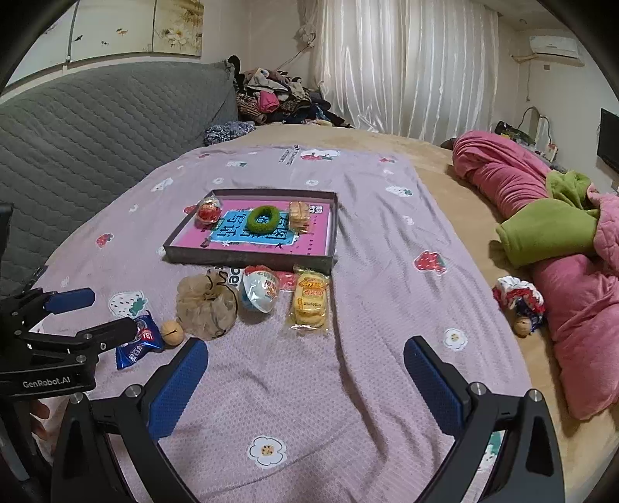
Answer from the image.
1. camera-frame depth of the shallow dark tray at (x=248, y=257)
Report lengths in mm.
About 365 millimeters.
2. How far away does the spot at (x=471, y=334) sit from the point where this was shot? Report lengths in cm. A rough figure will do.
26 centimeters or so.
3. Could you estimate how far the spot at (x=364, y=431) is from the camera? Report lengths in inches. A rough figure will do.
Its depth is about 7 inches.
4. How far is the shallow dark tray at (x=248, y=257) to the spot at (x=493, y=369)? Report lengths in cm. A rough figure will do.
Close to 39 centimeters.
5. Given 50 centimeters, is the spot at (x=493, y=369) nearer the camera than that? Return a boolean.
True
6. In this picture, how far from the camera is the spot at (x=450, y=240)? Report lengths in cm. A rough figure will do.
The camera is 43 centimeters from the spot at (x=450, y=240).
